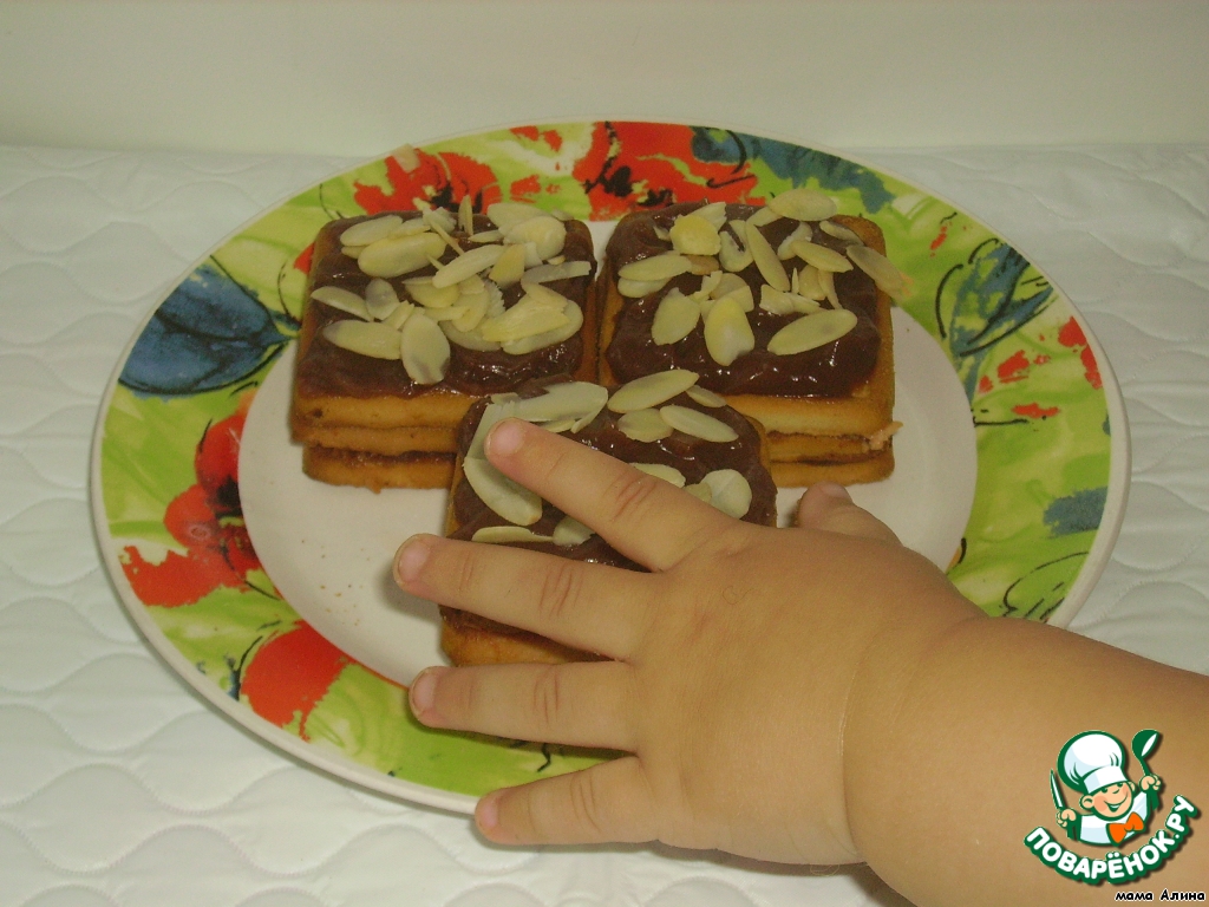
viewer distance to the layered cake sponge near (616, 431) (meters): 0.315
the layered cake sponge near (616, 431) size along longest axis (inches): 2.7
